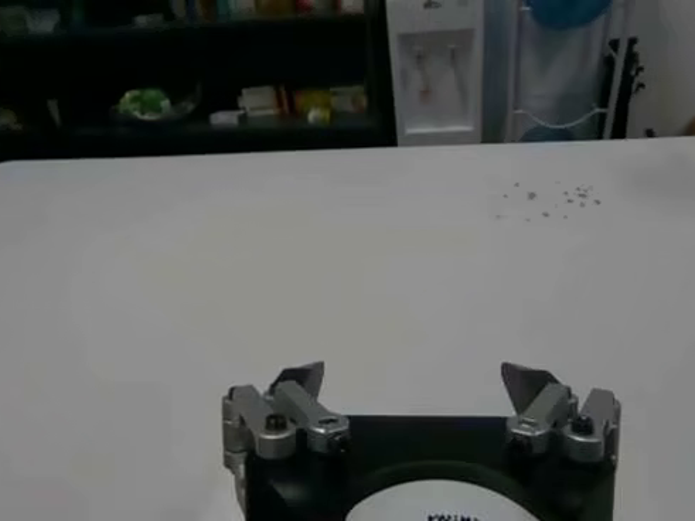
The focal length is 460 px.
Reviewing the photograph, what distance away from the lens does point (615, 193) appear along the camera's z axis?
0.49 meters

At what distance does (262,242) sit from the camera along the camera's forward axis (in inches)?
20.07

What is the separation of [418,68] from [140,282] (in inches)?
51.15

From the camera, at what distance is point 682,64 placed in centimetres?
161.8

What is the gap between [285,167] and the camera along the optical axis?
2.189 feet

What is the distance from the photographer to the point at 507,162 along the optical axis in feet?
1.92

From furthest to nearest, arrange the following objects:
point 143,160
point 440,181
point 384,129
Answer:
1. point 384,129
2. point 143,160
3. point 440,181

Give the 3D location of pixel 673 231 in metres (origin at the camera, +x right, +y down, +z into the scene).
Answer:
(0.315, -0.028, 0.418)

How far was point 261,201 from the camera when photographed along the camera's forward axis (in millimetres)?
590

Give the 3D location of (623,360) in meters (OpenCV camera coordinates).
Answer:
(0.196, 0.071, 0.310)

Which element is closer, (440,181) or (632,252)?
(632,252)

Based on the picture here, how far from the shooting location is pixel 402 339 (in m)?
0.36

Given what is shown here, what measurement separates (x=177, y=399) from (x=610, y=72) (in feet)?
5.88

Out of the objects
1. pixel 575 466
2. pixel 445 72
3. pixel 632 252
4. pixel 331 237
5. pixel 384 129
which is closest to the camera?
pixel 575 466

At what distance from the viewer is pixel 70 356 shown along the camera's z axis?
0.41 metres

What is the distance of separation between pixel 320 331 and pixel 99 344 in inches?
7.52

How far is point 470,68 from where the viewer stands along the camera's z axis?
4.858 ft

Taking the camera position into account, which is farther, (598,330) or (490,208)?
(490,208)

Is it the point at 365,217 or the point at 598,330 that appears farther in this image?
the point at 365,217

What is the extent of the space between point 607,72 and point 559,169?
137.8cm

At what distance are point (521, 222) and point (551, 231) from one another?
0.03m

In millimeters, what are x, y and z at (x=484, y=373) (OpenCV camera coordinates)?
(98, 80, 321)

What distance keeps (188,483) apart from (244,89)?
6.165ft
